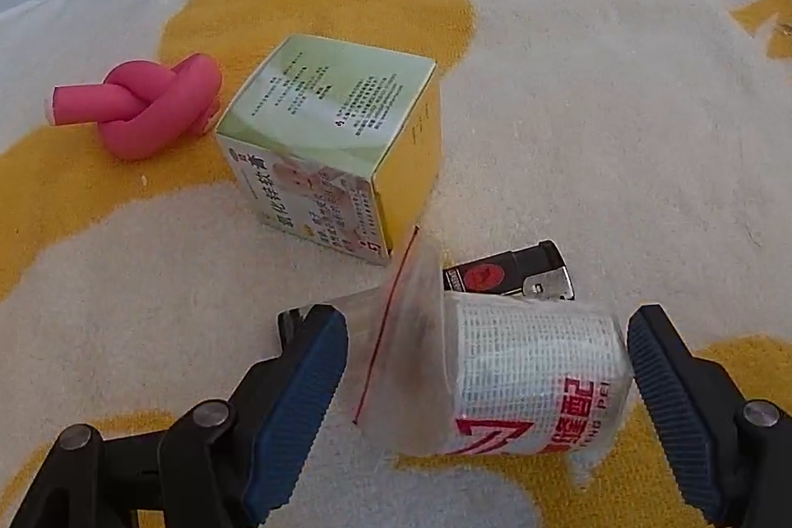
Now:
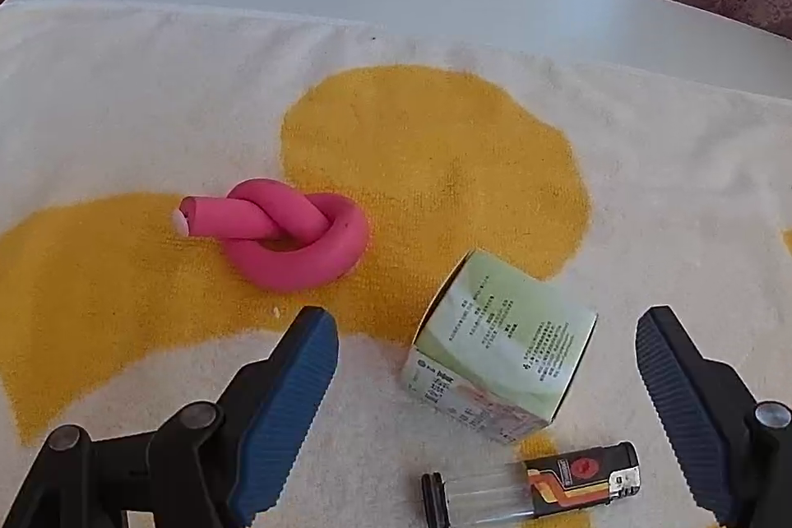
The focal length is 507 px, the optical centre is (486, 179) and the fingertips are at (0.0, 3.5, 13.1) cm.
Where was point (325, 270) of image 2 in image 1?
[175, 118]
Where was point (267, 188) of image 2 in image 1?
[129, 68]
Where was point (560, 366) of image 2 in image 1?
[384, 116]
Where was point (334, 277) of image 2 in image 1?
[188, 126]
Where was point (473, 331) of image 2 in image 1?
[279, 102]
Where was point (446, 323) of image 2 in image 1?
[251, 101]
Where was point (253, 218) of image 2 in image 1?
[114, 95]
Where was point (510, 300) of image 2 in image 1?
[325, 67]
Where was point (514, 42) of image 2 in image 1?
out of view
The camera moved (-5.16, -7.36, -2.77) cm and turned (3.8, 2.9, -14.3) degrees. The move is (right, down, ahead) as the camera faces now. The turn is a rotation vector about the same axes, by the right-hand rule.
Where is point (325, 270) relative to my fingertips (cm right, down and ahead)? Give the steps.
In image 1: (175, 118)
Lens distortion: too large to triangulate
Depth by eye ≈ 18.0 cm
Right of the camera ≈ -6.0 cm
Down from the camera ≈ 3.4 cm
Offset = (right, down, depth) − fingertips = (-6.0, 3.4, 18.0) − (0.0, 3.5, 13.1) = (-6.0, -0.1, 4.9) cm
Between the fingers? no
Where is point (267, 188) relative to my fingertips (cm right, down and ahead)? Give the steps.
In image 1: (129, 68)
Lens distortion: too large to triangulate
Depth by eye ≈ 18.8 cm
Right of the camera ≈ -8.7 cm
Down from the camera ≈ 0.4 cm
Offset = (right, down, depth) − fingertips = (-8.7, 0.4, 18.8) − (0.0, 3.5, 13.1) = (-8.7, -3.1, 5.7) cm
Between the fingers? no
